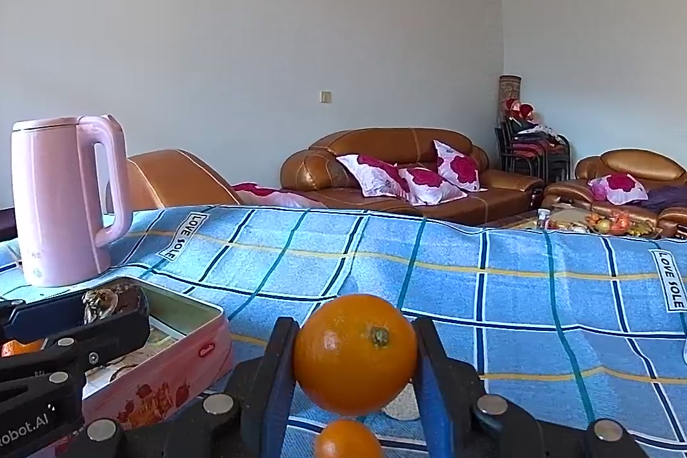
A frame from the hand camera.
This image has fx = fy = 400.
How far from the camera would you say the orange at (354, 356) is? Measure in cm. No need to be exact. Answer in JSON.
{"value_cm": 9}
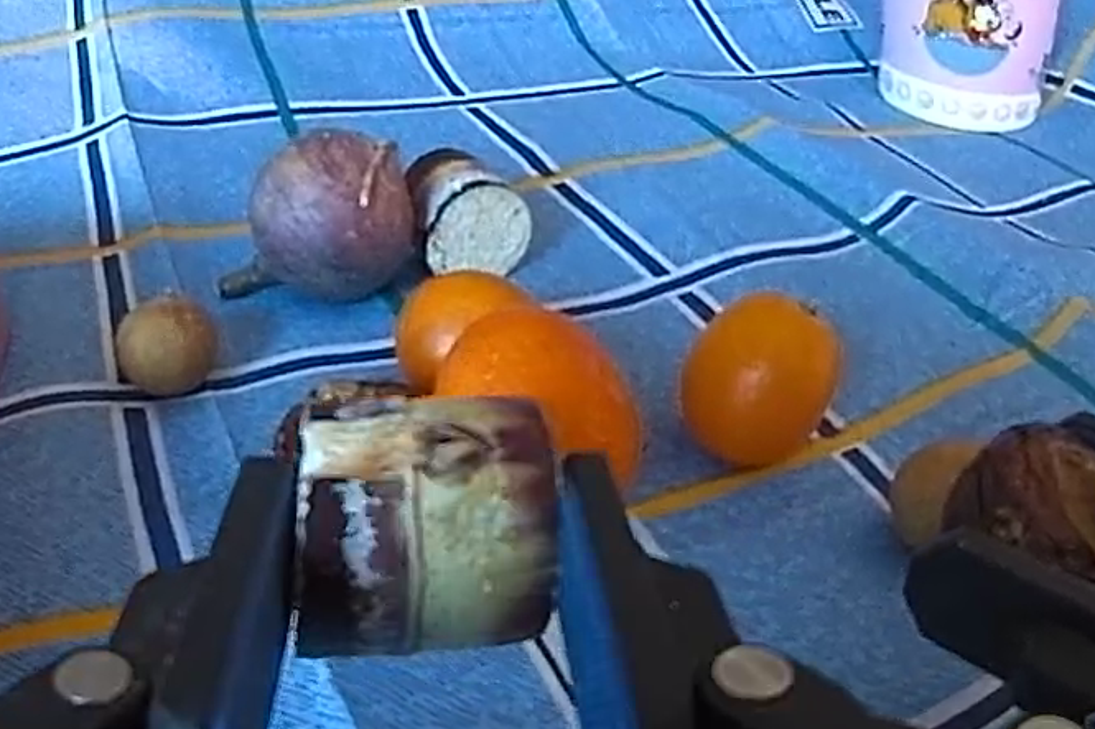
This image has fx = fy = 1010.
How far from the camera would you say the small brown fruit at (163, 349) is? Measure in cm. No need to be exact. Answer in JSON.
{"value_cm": 24}
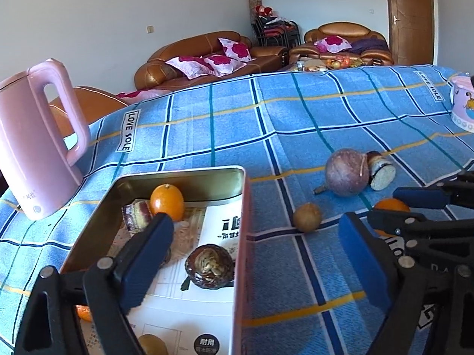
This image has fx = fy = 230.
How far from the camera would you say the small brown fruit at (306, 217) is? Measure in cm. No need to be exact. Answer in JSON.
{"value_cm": 19}
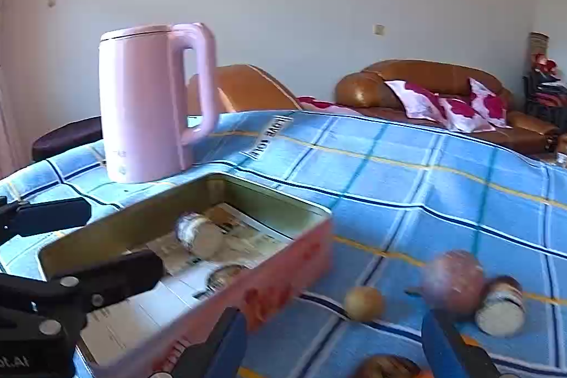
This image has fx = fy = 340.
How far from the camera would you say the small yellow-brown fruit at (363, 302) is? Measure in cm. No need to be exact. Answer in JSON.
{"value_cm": 21}
